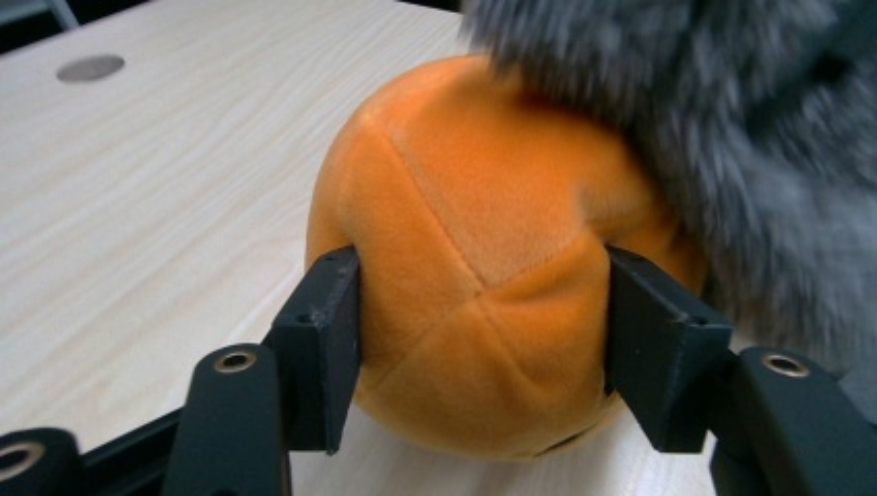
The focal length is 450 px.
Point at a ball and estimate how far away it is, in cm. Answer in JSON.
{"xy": [476, 280], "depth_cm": 8.1}
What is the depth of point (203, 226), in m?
0.246
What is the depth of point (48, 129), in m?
0.308
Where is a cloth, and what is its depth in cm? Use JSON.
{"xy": [724, 133], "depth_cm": 8.8}
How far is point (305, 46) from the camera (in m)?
0.397
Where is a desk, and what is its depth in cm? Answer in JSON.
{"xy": [156, 195], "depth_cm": 26.3}
